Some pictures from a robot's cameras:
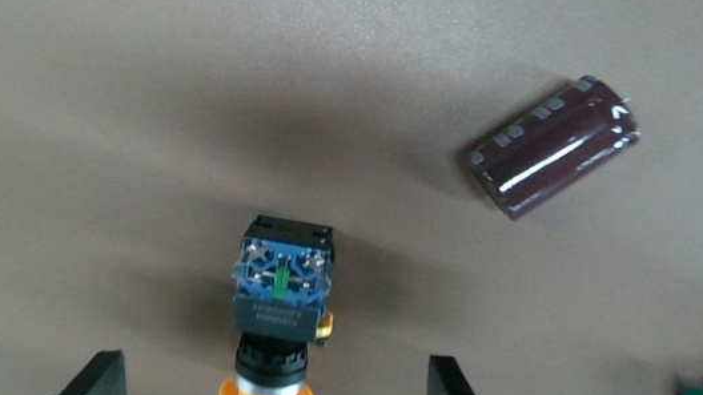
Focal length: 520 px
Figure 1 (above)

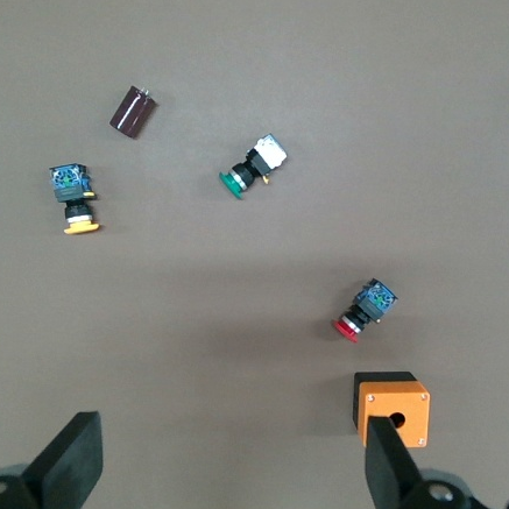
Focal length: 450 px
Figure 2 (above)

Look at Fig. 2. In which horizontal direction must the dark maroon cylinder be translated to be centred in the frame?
right
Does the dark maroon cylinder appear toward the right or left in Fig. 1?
right
